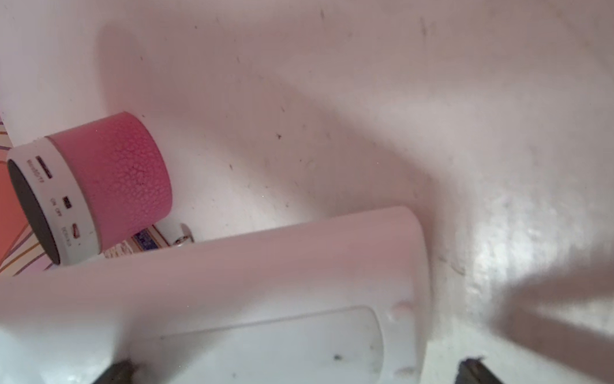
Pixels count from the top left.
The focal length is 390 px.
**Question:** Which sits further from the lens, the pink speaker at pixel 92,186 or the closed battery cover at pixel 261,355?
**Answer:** The pink speaker.

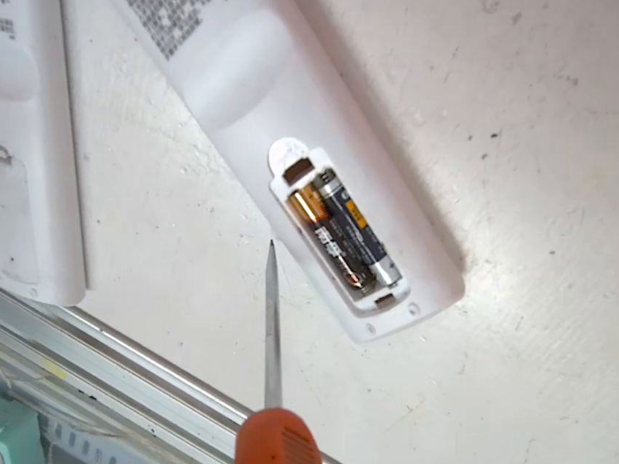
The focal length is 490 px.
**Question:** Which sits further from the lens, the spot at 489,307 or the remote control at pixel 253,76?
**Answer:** The spot at 489,307.

